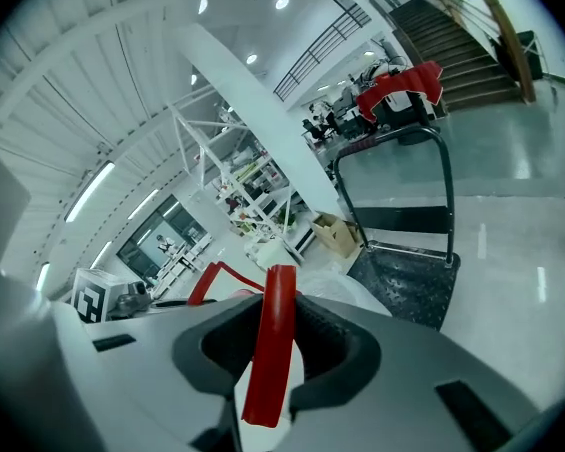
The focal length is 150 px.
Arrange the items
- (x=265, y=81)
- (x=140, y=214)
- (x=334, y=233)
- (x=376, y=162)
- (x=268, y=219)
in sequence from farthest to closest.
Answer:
1. (x=265, y=81)
2. (x=140, y=214)
3. (x=376, y=162)
4. (x=268, y=219)
5. (x=334, y=233)

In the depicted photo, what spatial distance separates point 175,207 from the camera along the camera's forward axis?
4995 millimetres

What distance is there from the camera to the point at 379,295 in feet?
2.238

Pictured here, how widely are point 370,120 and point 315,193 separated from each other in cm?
108.3

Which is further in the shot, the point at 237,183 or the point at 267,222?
the point at 267,222

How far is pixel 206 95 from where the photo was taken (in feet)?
3.242

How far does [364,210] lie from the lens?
0.739 m

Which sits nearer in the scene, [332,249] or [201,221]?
[332,249]

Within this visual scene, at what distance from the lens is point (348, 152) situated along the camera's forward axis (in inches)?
23.61

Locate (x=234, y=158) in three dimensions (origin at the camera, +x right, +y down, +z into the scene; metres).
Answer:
(-0.476, -0.669, 1.378)

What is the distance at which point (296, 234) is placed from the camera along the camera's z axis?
1657 mm

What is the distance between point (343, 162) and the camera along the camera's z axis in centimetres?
236.8

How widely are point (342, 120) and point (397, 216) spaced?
9.378ft

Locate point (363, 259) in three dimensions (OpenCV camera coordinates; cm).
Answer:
(53.0, 22.2, 91.2)

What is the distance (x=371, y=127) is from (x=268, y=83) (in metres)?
6.956

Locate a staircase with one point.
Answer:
[463, 32]

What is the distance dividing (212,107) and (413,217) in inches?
75.08

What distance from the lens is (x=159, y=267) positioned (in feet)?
15.804
